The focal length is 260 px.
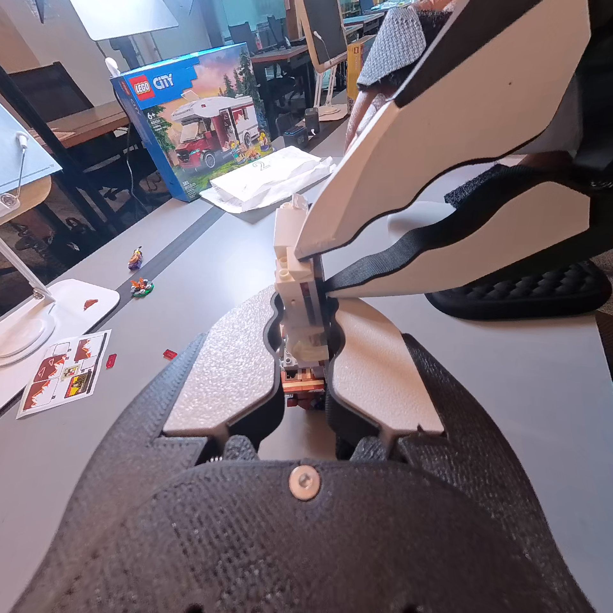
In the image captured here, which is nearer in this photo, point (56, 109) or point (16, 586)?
point (16, 586)

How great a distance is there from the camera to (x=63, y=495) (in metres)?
0.227

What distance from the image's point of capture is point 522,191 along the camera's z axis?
80 mm

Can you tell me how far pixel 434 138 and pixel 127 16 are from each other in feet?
2.371

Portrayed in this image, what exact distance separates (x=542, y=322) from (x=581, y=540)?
0.183 meters

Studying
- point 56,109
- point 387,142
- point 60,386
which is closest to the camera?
point 387,142

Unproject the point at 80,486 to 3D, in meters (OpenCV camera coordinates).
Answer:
(-0.046, 0.037, 0.053)

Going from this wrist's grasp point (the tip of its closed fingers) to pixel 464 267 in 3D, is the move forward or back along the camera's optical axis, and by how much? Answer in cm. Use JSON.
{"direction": "back", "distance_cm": 4.8}

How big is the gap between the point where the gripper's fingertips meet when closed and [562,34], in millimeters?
117

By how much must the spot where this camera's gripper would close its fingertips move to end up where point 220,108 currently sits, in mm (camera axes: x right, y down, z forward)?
(-181, -410, 401)

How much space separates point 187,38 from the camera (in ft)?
13.322

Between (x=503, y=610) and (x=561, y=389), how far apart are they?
273 millimetres

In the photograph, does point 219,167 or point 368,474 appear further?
point 219,167

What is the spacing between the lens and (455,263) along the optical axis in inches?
3.76

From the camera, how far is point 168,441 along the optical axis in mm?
60

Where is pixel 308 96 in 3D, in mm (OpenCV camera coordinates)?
(29, -2912, 3563)

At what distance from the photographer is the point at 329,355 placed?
14.8 cm

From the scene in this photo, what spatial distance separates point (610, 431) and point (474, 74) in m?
0.284

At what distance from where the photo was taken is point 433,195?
45.6 centimetres

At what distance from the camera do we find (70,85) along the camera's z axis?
1790 mm

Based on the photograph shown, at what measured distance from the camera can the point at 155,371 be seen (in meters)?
0.299

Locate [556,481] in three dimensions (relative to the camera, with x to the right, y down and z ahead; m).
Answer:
(0.181, 0.127, 0.186)

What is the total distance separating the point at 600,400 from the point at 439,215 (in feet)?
0.778

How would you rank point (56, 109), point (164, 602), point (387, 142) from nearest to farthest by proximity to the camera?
point (164, 602) → point (387, 142) → point (56, 109)

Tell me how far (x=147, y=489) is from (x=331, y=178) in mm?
95

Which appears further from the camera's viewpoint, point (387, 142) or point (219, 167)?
point (219, 167)

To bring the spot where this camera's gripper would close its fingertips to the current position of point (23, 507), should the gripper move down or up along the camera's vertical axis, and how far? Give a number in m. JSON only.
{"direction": "down", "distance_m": 0.185}
